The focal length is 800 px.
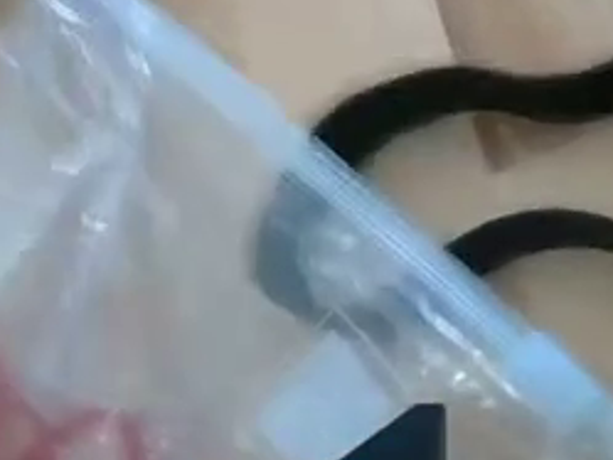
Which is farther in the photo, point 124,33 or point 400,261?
point 124,33

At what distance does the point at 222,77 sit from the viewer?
194mm

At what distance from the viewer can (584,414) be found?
0.121 metres

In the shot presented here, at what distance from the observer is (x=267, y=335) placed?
0.162 meters

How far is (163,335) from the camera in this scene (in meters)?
0.177

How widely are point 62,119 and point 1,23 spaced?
0.047m

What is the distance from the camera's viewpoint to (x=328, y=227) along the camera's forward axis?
0.534 feet

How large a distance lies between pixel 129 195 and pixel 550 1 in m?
0.103

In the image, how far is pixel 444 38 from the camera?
0.548 feet

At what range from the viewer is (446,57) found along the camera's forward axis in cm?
16.5

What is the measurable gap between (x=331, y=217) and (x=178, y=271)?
1.48 inches

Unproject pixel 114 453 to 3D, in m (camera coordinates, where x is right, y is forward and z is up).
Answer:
(-0.038, 0.173, -0.046)

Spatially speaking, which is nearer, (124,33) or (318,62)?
(318,62)

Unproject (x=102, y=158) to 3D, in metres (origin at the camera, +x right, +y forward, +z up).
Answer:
(-0.046, 0.205, 0.016)

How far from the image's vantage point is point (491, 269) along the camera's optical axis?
14.1 cm

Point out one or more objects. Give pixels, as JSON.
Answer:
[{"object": "clear bag", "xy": [195, 325]}]

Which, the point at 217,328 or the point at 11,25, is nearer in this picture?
the point at 217,328

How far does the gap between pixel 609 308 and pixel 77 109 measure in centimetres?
14.4
